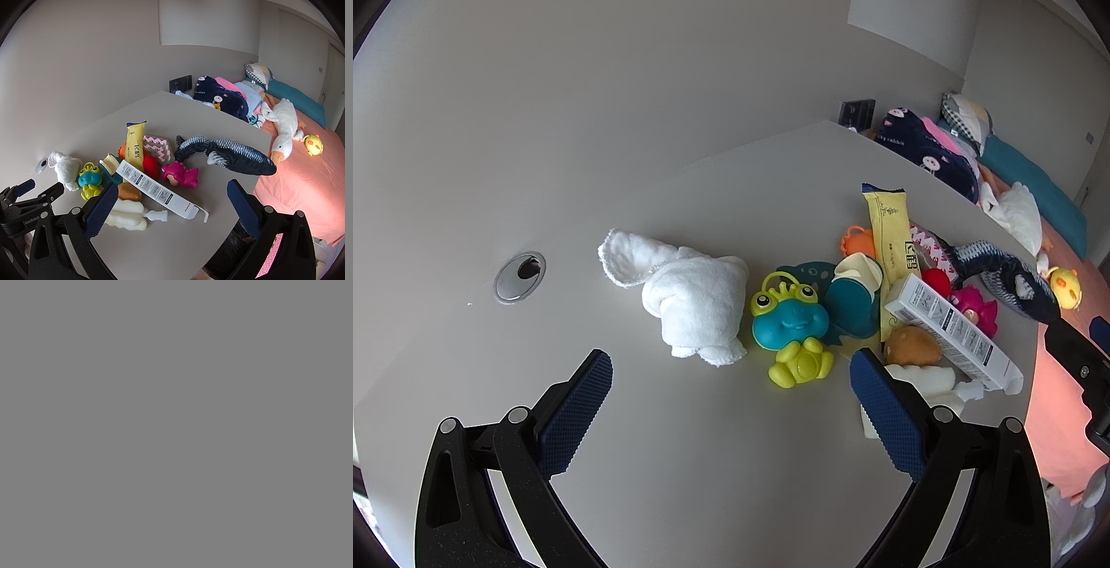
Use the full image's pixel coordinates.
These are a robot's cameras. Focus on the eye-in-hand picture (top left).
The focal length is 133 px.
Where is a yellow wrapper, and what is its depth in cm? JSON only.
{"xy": [135, 145], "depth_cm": 25.1}
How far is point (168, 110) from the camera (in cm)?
44.3
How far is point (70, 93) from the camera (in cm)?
29.4
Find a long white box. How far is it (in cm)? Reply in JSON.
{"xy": [160, 190], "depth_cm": 19.3}
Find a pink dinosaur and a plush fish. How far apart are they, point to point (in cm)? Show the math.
Pink dinosaur: at (181, 174), depth ≈ 21.9 cm
Plush fish: at (228, 155), depth ≈ 21.2 cm
Difference across the image ≈ 8.7 cm
Depth difference = 21.9 − 21.2 = 0.7 cm
Distance = √(difference across the image² + depth difference²) = √(8.7² + 0.7²) = 8.7 cm
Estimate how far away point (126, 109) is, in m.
0.46
